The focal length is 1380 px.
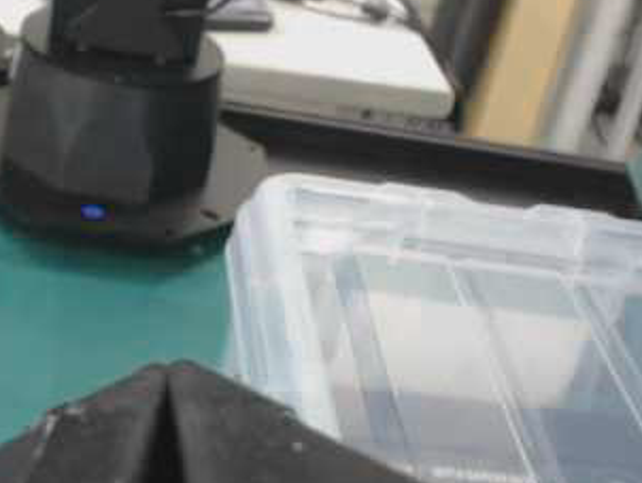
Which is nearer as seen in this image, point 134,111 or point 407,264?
point 407,264

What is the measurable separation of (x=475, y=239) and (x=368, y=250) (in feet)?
0.129

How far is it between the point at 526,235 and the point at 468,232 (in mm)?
22

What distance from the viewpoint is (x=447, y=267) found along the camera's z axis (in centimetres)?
50.5

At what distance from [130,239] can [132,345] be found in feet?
0.282

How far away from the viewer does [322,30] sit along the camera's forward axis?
1207mm

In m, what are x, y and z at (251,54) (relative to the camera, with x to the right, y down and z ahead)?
(-0.056, -0.150, 1.120)

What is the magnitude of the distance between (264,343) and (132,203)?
36.9 centimetres

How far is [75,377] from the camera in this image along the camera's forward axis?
0.662 metres

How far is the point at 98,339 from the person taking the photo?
2.287 ft

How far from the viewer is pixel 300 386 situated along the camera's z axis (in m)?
0.399

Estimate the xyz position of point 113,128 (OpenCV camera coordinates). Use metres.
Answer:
(-0.112, -0.061, 0.748)

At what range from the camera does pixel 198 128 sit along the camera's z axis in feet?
2.559

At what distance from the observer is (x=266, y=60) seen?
3.646 ft

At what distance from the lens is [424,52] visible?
3.959 feet

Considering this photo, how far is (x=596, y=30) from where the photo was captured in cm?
250.0

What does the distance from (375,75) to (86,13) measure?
1.468 ft

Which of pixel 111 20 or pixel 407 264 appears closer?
pixel 407 264

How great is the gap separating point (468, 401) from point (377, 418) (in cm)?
4.4

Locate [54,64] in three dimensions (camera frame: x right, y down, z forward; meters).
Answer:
(-0.141, -0.094, 0.730)
